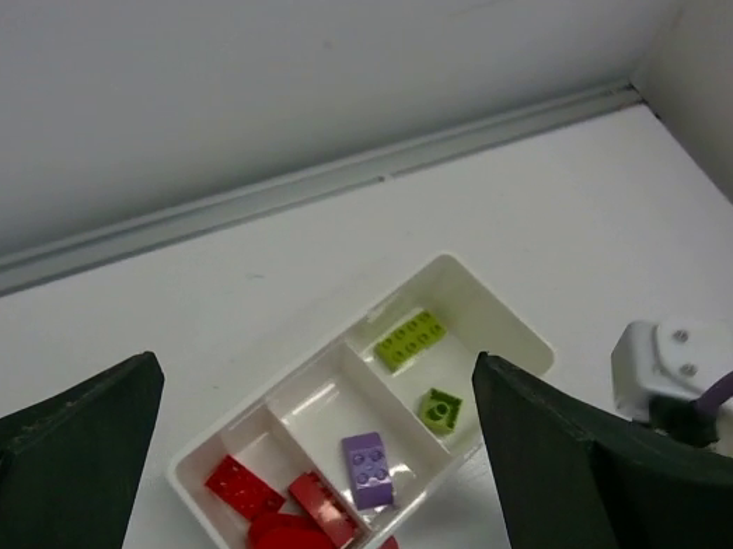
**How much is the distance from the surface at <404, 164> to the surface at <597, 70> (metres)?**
roughly 0.331 meters

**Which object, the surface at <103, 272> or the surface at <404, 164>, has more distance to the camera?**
The surface at <404, 164>, it's more distant.

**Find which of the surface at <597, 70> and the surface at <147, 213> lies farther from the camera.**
I think the surface at <597, 70>.

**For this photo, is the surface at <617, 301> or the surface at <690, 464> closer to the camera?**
Closer: the surface at <690, 464>

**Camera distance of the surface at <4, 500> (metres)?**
Around 0.077 meters.

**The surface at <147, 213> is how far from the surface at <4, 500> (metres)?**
It's about 0.555 meters.

